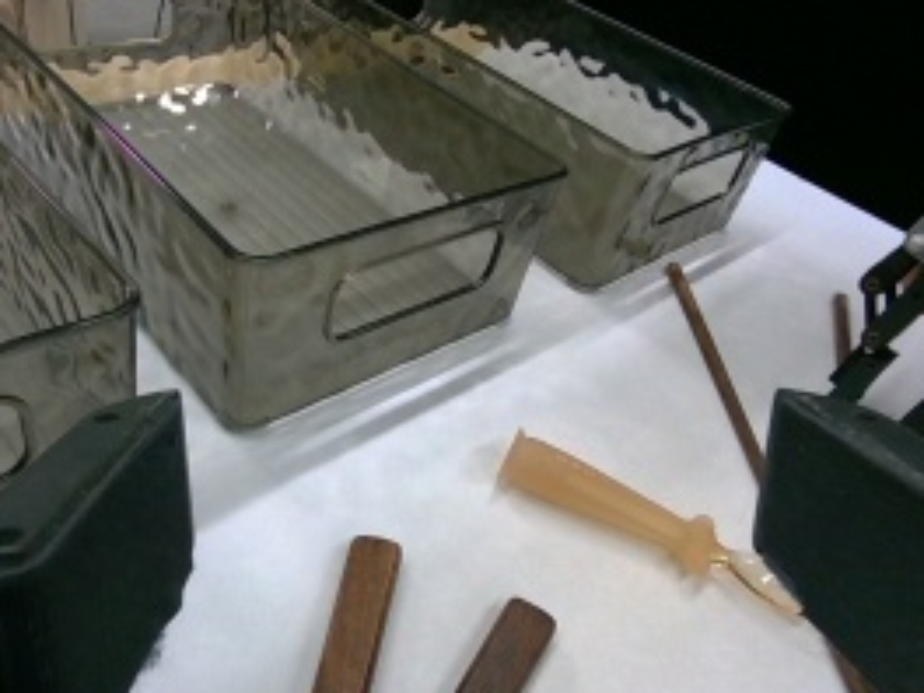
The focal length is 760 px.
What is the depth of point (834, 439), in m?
0.083
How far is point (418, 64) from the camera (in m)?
0.400
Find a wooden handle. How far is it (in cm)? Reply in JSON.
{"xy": [372, 561], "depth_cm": 23.1}
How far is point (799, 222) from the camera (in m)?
0.492
